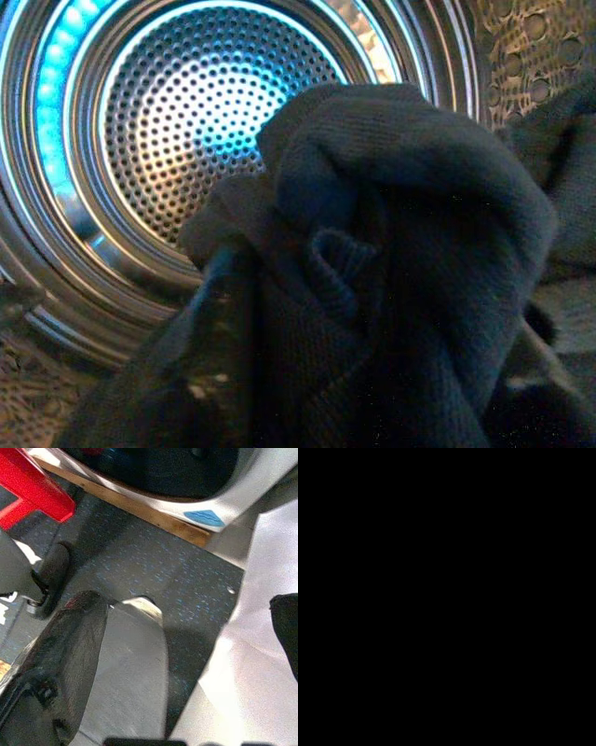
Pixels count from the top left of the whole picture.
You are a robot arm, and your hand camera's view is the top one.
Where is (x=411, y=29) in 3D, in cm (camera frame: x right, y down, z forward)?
(13.3, -23.3, 45.6)

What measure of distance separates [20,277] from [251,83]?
13.18 inches

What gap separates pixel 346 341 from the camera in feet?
0.203

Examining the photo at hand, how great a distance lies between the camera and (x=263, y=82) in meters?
0.476

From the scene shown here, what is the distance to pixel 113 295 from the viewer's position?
431mm

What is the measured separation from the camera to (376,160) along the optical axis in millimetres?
62

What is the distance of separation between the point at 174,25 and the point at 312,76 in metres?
0.173

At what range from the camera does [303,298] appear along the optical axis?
2.61 inches

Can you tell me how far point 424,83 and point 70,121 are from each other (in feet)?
1.370

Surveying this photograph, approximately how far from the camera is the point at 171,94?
45.8cm

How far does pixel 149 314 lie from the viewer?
1.455 ft

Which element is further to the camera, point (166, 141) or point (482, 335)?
point (166, 141)

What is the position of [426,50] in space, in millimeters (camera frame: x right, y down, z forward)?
(152, -209, 457)

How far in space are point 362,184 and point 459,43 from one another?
455 millimetres

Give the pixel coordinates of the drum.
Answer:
(186,120)

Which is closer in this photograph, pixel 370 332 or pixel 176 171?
pixel 370 332

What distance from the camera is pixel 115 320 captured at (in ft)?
1.386
